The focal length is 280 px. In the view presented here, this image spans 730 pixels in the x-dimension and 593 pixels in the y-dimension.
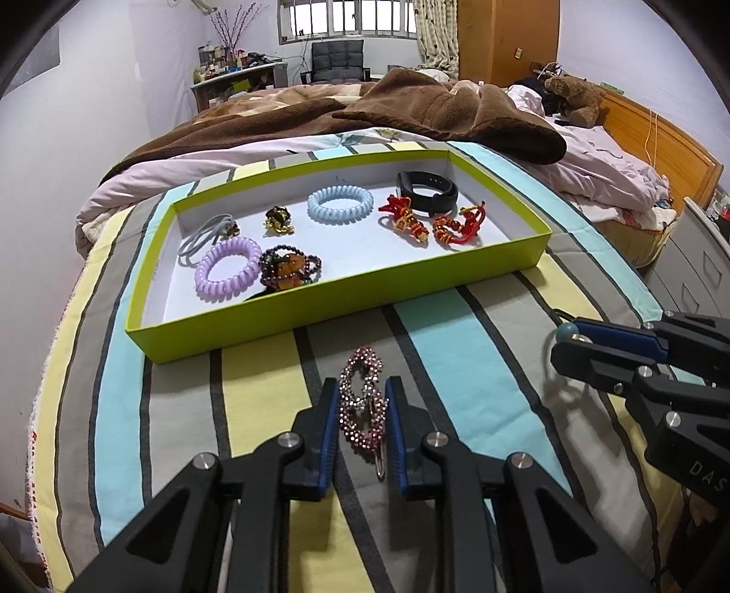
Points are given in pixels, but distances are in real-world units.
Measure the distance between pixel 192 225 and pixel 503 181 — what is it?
0.339m

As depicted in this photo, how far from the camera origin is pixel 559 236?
0.209 metres

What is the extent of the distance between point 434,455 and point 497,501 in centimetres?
2.6

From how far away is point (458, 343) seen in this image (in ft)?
0.478

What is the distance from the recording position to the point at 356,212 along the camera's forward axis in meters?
0.209

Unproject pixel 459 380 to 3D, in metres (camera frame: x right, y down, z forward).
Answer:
(0.049, 0.033, 0.132)

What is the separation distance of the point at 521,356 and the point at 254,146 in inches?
21.70

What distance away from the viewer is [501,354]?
0.140 metres

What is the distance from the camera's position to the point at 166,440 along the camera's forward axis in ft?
0.360

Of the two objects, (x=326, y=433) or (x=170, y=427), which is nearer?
(x=326, y=433)

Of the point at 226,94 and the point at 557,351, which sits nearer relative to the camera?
the point at 557,351

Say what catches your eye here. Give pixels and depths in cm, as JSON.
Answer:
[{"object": "sparkly pink clip", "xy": [363, 403], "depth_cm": 12.2}]

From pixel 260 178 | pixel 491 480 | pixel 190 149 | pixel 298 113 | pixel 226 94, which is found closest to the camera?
pixel 491 480

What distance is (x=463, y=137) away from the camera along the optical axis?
0.438 metres

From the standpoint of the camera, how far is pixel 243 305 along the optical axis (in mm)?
123

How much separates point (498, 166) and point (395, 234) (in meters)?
0.230

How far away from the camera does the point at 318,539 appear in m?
0.087

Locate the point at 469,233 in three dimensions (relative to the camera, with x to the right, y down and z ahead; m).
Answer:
(0.081, -0.060, 0.192)
